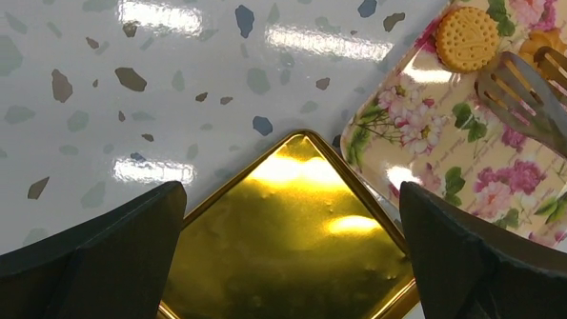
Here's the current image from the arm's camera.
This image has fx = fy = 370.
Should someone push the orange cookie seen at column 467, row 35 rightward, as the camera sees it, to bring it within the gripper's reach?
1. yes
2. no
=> 2.
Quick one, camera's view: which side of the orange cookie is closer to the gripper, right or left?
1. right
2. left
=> 2.
